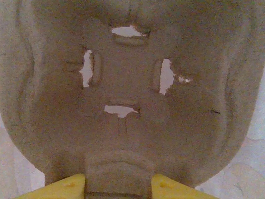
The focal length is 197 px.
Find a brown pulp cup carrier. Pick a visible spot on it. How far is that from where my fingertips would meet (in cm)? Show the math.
Where the fingertips would meet: pixel (116, 184), depth ≈ 9.3 cm
Brown pulp cup carrier: pixel (126, 79), depth ≈ 11.3 cm
Ahead = object depth - fingertip depth = 11.3 - 9.3 = 2.0 cm
Right of the fingertips ≈ 0.5 cm
Down from the fingertips ≈ -5.3 cm
Distance = √(ahead² + right² + down²) = √(2.0² + 0.5² + (-5.3)²) = 5.7 cm
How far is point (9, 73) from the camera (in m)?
0.076
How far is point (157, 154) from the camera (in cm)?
9.2
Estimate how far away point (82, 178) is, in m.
0.084
